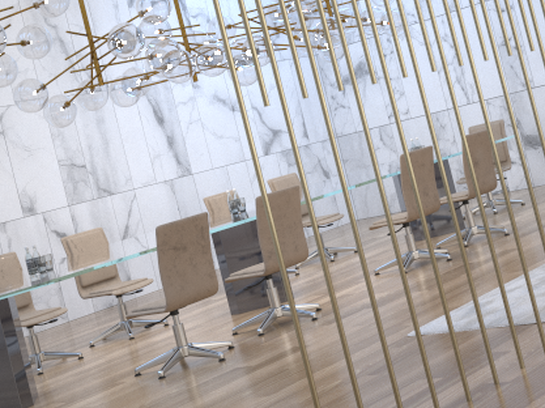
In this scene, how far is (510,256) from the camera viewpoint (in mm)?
9313

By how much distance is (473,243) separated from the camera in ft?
35.3

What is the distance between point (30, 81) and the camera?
9.41 meters

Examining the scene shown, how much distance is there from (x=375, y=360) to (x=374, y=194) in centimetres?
1021

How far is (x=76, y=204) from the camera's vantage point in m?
13.4

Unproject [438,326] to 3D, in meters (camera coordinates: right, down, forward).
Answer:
(1.01, 0.74, 7.10)

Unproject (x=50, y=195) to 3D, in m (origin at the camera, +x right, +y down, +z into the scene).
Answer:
(-2.51, -0.10, 13.19)

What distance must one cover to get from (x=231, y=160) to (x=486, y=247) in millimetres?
5748

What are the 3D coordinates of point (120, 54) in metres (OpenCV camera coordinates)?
(-1.15, -1.14, 8.78)

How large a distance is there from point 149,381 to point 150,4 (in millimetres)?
2961

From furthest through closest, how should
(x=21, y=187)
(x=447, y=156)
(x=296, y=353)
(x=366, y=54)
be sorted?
(x=21, y=187), (x=447, y=156), (x=296, y=353), (x=366, y=54)

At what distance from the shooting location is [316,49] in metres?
12.3

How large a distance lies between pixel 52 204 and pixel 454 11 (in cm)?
591

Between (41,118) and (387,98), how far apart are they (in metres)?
5.24

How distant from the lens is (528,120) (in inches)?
585

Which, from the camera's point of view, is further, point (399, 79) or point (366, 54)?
point (399, 79)

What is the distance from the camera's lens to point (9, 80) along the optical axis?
923cm

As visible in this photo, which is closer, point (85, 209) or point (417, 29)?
point (85, 209)

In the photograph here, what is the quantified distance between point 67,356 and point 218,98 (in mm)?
6183

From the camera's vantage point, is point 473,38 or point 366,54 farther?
point 473,38

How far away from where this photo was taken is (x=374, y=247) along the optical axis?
12.6 metres

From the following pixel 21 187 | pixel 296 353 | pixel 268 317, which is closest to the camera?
pixel 296 353

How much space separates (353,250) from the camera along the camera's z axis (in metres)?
12.7
